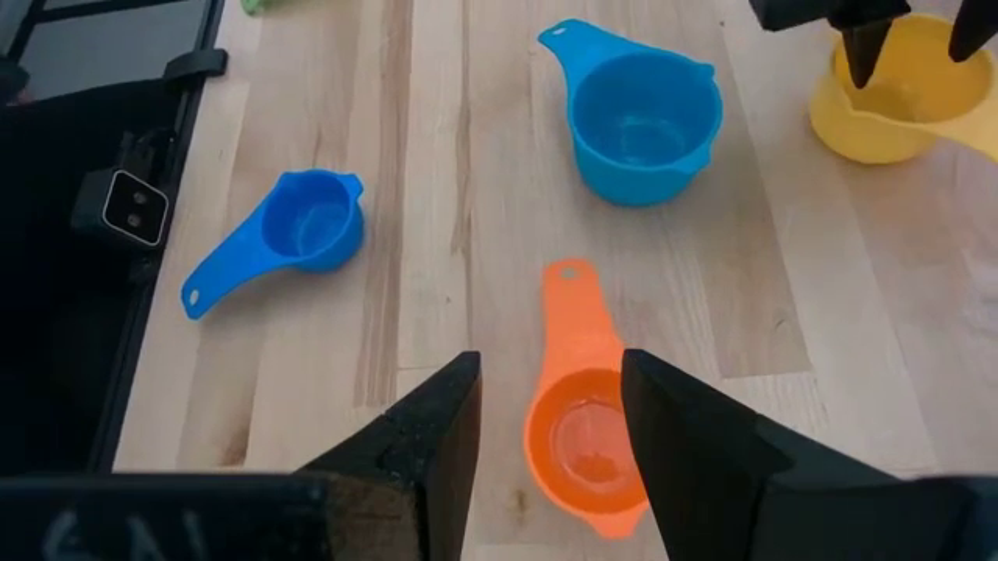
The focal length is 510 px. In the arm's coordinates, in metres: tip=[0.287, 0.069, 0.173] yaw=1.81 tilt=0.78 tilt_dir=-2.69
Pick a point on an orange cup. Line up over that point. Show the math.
Orange cup: pixel (577, 443)
Going straight down, the gripper lands at: (589, 442)
Error right in the picture ~ -0.005 m
Error up in the picture ~ -0.001 m
Picture right, in the arm's axes = (cos(yaw), sin(yaw)) = (cos(1.81), sin(1.81)) = (-0.237, 0.972)
Picture up, in the arm's axes = (-sin(yaw), cos(yaw)) = (-0.972, -0.237)
Move = error right * picture right + error up * picture up = -0.005 * (-0.237, 0.972) + (-0.001) * (-0.972, -0.237) = (0.002, -0.005) m
New position = tip + move = (0.287, 0.069) + (0.002, -0.005) = (0.289, 0.064) m
Length of the move = sqrt(0.002**2 + (-0.005)**2) = 0.005 m
Lined up before the move (within 0.02 m)? 0.005 < 0.02, so yes
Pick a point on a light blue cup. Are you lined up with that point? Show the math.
Light blue cup: pixel (646, 109)
Going straight down, the gripper lands at: (589, 442)
Error right in the picture ~ 0.050 m
Error up in the picture ~ 0.201 m
Picture right, in the arm's axes = (cos(yaw), sin(yaw)) = (cos(1.81), sin(1.81)) = (-0.237, 0.972)
Picture up, in the arm's axes = (-sin(yaw), cos(yaw)) = (-0.972, -0.237)
Move = error right * picture right + error up * picture up = 0.050 * (-0.237, 0.972) + 0.201 * (-0.972, -0.237) = (-0.207, 0.001) m
New position = tip + move = (0.287, 0.069) + (-0.207, 0.001) = (0.080, 0.070) m
Length of the move = sqrt((-0.207)**2 + 0.001**2) = 0.207 m
Lined up (within 0.02 m)? 0.207 >= 0.02, so no
